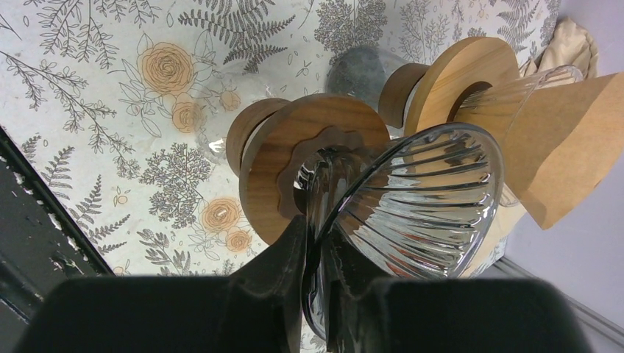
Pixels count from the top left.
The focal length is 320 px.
axial distance tip to the wooden collar at (294, 158): 3.5 cm
the brown paper coffee filter at (570, 151) left-right relation to gripper: Right
the brown paper coffee filter at (570, 151) distance from viewpoint: 16.1 cm
